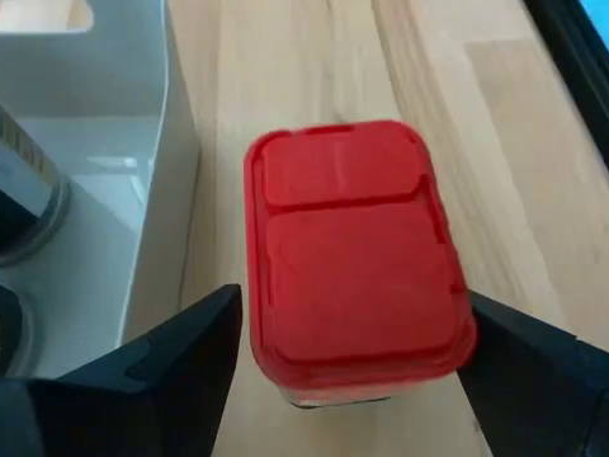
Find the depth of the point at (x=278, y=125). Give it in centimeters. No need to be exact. 21
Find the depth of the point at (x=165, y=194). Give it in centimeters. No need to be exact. 14
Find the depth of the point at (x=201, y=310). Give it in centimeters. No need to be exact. 9
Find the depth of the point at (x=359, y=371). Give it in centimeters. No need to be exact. 7
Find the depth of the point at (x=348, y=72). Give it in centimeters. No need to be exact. 23
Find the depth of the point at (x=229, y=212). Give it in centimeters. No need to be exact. 19
